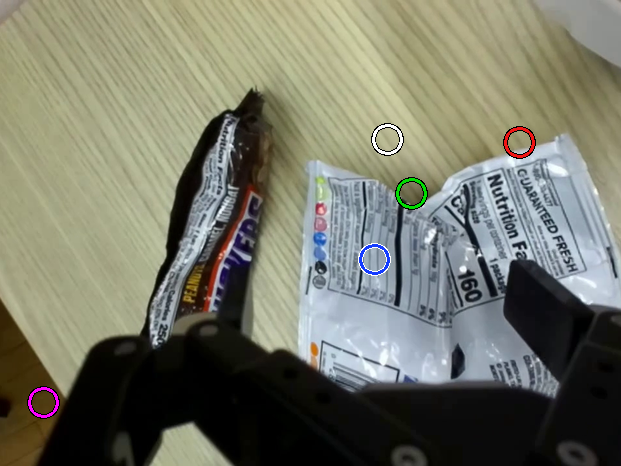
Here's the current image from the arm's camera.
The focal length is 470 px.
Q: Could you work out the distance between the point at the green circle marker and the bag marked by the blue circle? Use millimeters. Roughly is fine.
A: 44 millimeters
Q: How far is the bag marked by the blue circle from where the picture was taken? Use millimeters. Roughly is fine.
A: 185 millimeters
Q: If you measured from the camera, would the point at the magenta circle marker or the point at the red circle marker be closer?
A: the point at the red circle marker
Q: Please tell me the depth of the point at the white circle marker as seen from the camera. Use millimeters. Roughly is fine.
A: 213 millimeters
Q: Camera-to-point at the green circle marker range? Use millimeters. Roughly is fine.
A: 213 millimeters
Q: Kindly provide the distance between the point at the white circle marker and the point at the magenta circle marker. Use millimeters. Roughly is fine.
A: 1072 millimeters
